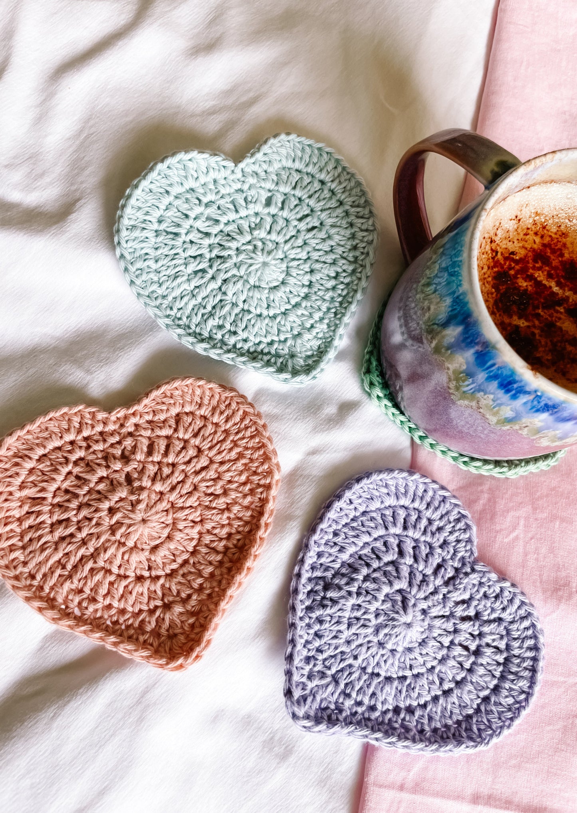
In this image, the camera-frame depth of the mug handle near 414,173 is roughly 31.2 centimetres.
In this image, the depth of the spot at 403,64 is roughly 36.4 centimetres.
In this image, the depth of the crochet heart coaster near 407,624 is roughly 33.4 centimetres.
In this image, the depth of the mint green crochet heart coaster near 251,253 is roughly 33.3 centimetres.
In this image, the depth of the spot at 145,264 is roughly 32.7 centimetres.
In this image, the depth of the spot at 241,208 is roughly 33.3 centimetres.
